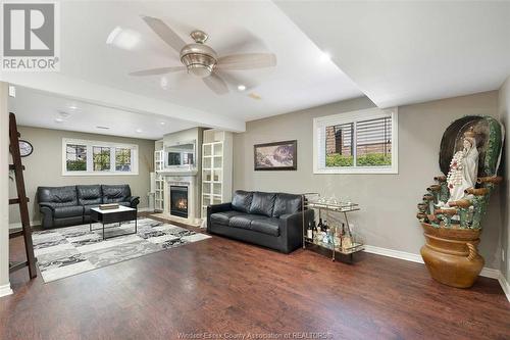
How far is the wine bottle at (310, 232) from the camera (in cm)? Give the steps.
Edges: (309, 223), (310, 239)
Real size ≈ 25.8 cm
Apparent size = √((310 - 309)² + (239 - 223)²) = 16 px
Focal length ≈ 230 px
Distance from the camera = focal length × real size / apparent size = 230 × 25.8 / 16 = 370.9 cm
